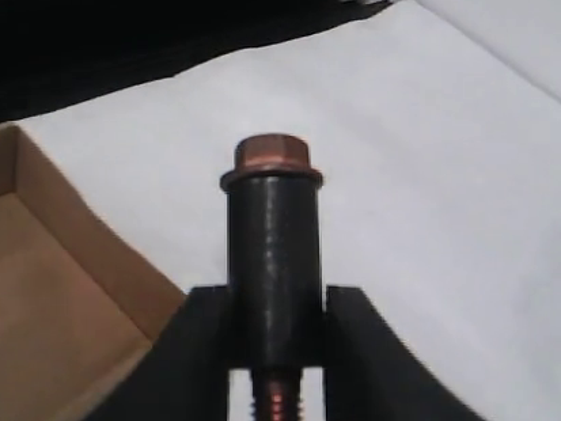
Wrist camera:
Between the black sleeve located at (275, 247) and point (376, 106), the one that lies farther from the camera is point (376, 106).
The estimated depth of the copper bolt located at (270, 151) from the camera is 126 millimetres.
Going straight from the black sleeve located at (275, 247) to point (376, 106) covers 487 millimetres.
